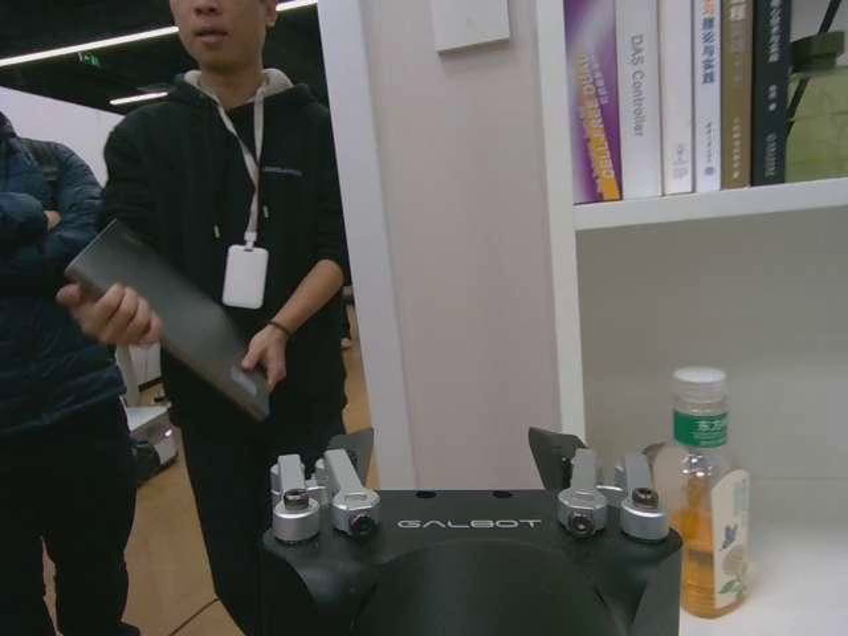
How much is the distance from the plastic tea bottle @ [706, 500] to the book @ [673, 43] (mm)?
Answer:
353
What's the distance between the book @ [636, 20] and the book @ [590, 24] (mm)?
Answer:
34
